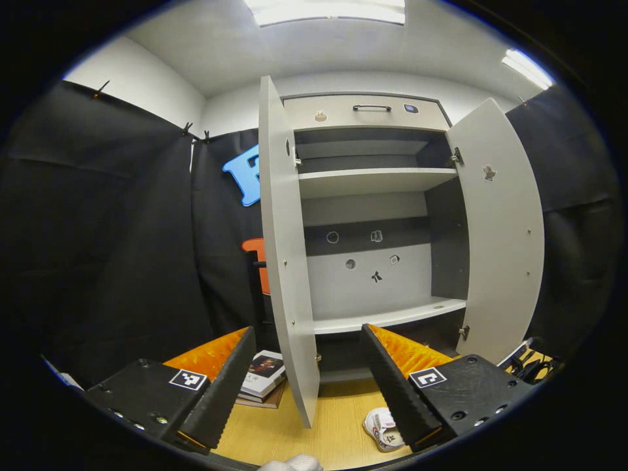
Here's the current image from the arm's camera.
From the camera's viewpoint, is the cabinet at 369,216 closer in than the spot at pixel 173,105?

Yep.

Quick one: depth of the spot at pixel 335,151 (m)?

About 0.675 m.

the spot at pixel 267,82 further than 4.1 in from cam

Yep.

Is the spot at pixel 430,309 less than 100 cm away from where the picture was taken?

Yep.

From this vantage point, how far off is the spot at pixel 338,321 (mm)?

About 557 mm.

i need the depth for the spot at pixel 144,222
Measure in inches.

About 25.6 in.

